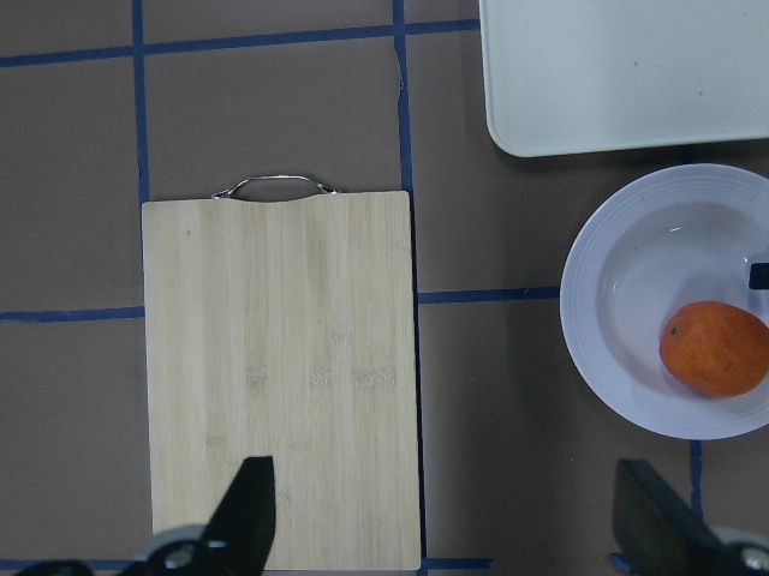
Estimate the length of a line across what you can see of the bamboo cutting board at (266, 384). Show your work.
Real span ≈ 24.7 cm
Opposite edges: (148, 388), (415, 380)
Span in pixels = √((415 − 148)² + (388 − 380)²) = 267 px
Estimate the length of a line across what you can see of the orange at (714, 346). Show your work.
Real span ≈ 7.9 cm
Opposite edges: (714, 301), (714, 397)
Span in pixels = 397 − 301 = 96 px
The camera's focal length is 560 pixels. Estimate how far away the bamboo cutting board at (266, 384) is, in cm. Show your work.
Depth = focal length × real span ÷ span in pixels = 560 × 24.7 ÷ 267 = 51.8 cm
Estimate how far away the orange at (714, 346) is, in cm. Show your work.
Depth = focal length × real span ÷ span in pixels = 560 × 7.9 ÷ 96 = 46.1 cm
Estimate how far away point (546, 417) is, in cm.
49.3
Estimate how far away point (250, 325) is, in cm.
50.6
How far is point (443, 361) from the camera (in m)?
0.50
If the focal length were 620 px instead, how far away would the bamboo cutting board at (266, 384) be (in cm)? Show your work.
Depth = focal length × real span ÷ span in pixels = 620 × 24.7 ÷ 267 = 57.4 cm
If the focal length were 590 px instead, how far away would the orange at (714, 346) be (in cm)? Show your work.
Depth = focal length × real span ÷ span in pixels = 590 × 7.9 ÷ 96 = 48.6 cm
